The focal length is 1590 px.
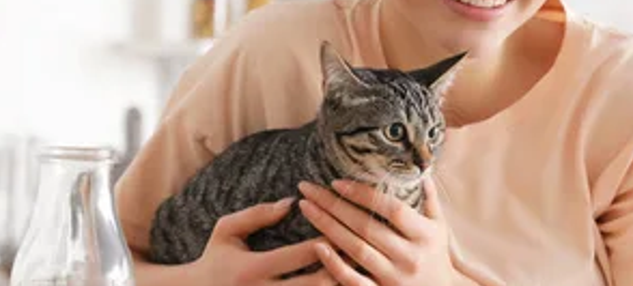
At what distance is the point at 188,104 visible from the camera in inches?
63.3

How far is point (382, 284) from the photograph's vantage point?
1.37 metres

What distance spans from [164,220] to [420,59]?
311 millimetres

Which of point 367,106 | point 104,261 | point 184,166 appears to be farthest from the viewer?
point 184,166

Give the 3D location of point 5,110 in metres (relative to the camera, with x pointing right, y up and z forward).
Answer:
(-0.66, 0.07, 3.37)

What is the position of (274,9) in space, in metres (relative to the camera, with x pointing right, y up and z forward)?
(-0.04, 0.14, 1.68)

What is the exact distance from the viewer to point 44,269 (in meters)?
1.05

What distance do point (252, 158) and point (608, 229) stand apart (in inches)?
13.9

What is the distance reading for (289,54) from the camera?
1.60m

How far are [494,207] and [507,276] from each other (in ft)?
0.22

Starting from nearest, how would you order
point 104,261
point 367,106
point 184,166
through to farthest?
point 104,261
point 367,106
point 184,166

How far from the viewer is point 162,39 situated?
3572 millimetres

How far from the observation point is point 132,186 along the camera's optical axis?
1.62m

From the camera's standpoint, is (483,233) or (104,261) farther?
(483,233)

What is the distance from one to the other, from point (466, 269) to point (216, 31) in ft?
6.84

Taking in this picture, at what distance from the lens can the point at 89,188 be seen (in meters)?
1.06

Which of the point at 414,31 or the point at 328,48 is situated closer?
the point at 328,48

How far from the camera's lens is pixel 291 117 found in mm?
1611

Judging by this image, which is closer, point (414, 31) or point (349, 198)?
point (349, 198)

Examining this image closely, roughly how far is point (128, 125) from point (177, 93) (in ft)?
6.14

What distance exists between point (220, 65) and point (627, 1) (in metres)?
3.27

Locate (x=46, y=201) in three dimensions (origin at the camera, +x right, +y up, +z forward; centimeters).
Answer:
(-18, -4, 106)

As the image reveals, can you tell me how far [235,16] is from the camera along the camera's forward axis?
3621 mm
